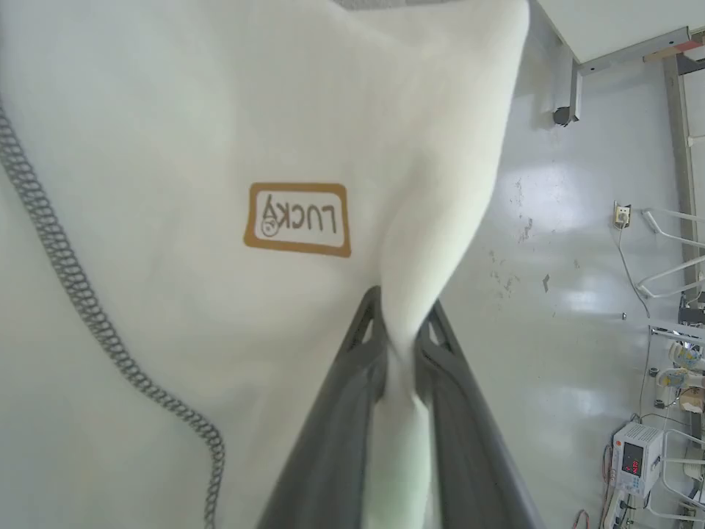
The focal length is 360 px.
[request] Which of these two is further from the camera: the spot at pixel (544, 198), the spot at pixel (604, 170)? Return JSON.
[reply] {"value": "spot at pixel (604, 170)"}
[request] Which is further off, the spot at pixel (697, 228) or the spot at pixel (593, 278)? Return JSON.
[reply] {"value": "spot at pixel (697, 228)"}
[request] which of the spot at pixel (584, 173) and the spot at pixel (667, 114) does the camera see from farther away
Return JSON.
[reply] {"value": "spot at pixel (667, 114)"}
[request] Are the camera and the spot at pixel (595, 185) separated by more than 80 centimetres? Return JSON.
[reply] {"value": true}
